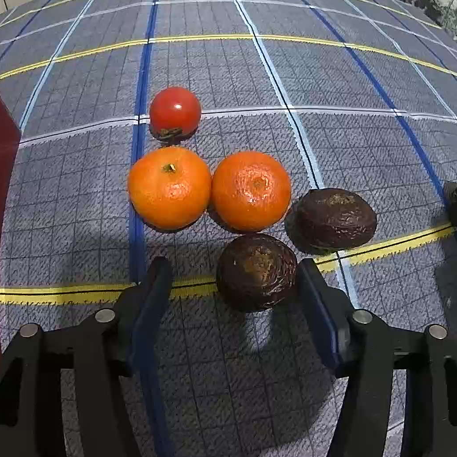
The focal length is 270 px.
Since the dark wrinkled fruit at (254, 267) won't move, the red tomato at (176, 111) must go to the right in the image to meet it.
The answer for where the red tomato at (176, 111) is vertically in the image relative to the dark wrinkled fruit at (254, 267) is up.
